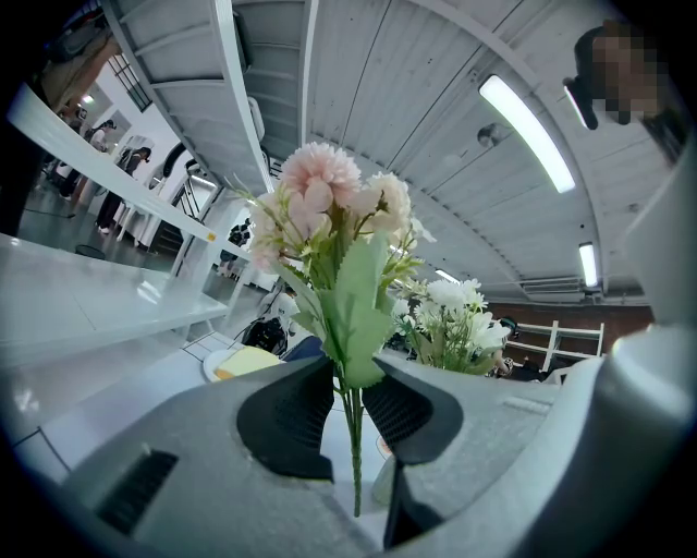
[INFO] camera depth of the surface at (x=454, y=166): 1.33 metres
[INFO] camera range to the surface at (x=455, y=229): 2.36 metres
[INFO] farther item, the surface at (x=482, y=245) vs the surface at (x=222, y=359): The surface at (x=482, y=245)
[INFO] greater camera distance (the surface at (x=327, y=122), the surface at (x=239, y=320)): The surface at (x=239, y=320)
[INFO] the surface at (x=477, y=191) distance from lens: 1.72 metres
